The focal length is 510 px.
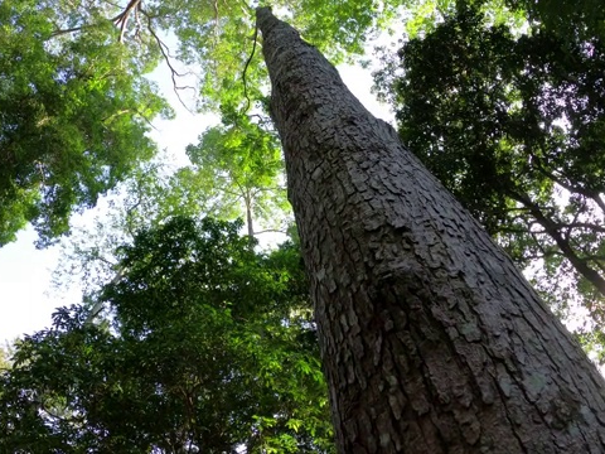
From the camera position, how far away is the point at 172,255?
305 inches

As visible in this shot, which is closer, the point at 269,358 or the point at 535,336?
the point at 535,336

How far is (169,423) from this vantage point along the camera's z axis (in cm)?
573

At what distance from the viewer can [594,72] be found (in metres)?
8.52

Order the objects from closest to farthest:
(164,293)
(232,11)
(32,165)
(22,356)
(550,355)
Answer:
(550,355) < (22,356) < (164,293) < (32,165) < (232,11)

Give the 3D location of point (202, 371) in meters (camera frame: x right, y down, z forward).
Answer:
(-1.15, 1.65, 5.82)

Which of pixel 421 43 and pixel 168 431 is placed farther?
pixel 421 43

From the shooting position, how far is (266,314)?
27.4ft

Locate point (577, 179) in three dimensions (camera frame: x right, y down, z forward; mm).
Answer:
(5136, -880, 9472)

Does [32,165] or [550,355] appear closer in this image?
[550,355]

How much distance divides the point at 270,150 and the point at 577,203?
6368mm

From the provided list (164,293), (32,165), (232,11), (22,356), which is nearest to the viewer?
(22,356)

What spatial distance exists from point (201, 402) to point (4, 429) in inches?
80.4

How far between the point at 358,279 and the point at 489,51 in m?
9.26

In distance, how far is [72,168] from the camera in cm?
1222

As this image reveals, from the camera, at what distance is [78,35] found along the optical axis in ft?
48.4

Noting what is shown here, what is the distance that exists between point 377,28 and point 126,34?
26.4 feet

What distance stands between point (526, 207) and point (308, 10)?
25.6 ft

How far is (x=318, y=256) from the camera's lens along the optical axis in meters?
1.66

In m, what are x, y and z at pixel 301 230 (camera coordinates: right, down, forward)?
(0.00, 0.01, 1.92)

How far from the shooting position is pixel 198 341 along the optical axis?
5.80 meters

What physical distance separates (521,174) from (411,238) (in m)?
9.28

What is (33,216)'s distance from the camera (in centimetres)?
1360
